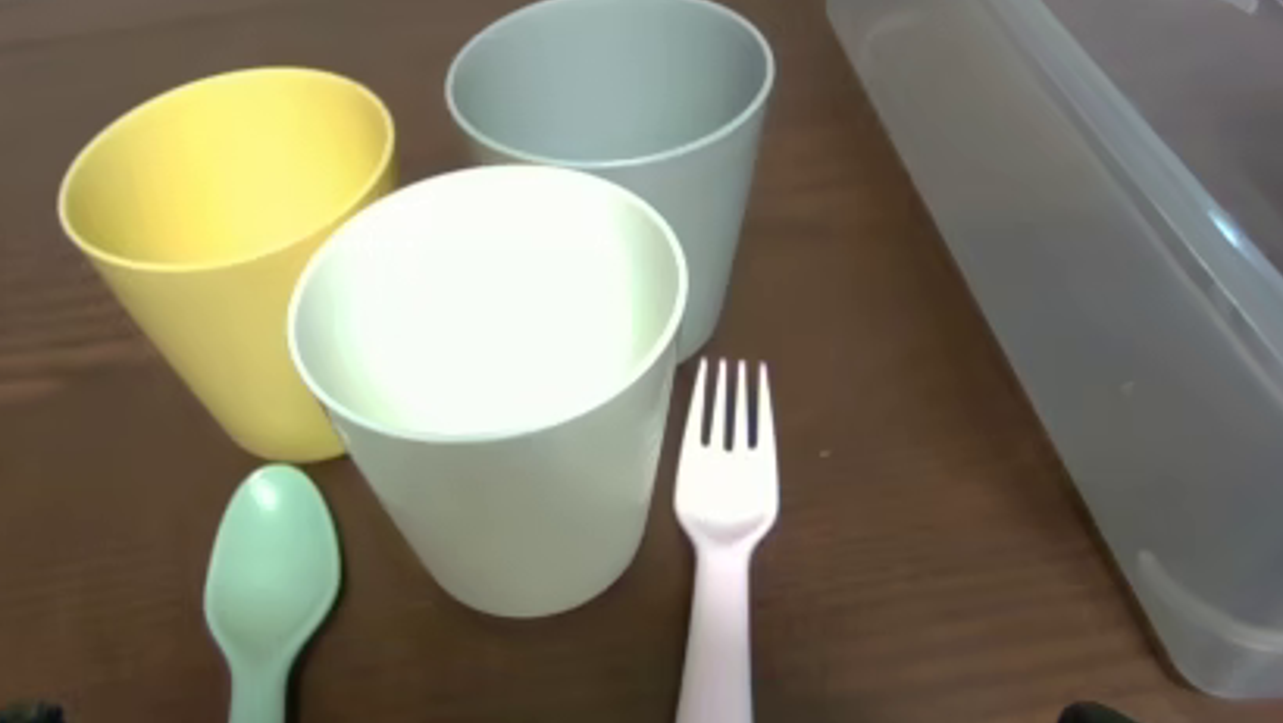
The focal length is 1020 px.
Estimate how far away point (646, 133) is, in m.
0.284
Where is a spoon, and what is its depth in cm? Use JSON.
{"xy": [270, 580], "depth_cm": 24.8}
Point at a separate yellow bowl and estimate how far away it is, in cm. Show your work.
Position in the image: (214, 183)
Edge pixels: (189, 387), (248, 70)
Apparent size = sqrt((248 - 189)**2 + (387 - 70)**2) = 322 px
True size ~ 8.2 cm
Depth = focal length * true size / apparent size = 1020 * 8.2 / 322 = 26.0 cm
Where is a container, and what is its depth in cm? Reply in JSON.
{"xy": [1190, 26], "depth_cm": 37.1}
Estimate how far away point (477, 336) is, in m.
0.241
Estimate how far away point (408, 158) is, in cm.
37.1
